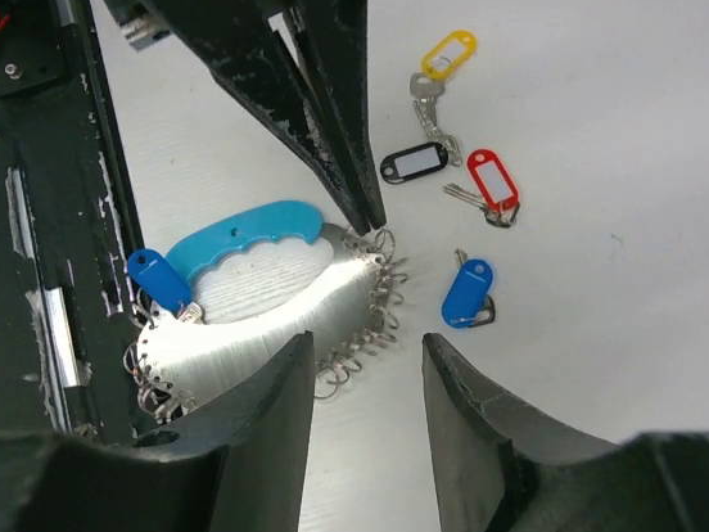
1. Relative to the hand, does the yellow tag at (459, 45) fall on the left or right? Return JSON.
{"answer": "right"}
2. Does reaching the light-blue oblong handle at (285, 219) mean moving the hand left or right? Return JSON.
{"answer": "left"}
3. Would you say the blue tag at (468, 293) is left or right of the gripper? Return JSON.
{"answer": "right"}
4. Is it a move to the right to line the TCP up with the red tag at (487, 171)? Return JSON.
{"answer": true}
5. How far in the gripper's pointing direction does the blue tag at (468, 293) lie beyond the fingertips? Answer in millimeters. Return JSON.
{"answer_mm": 116}
6. Forward distance along the approach axis, fingertips to the red tag at (487, 171)? Answer in millimeters. Return JSON.
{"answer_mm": 194}
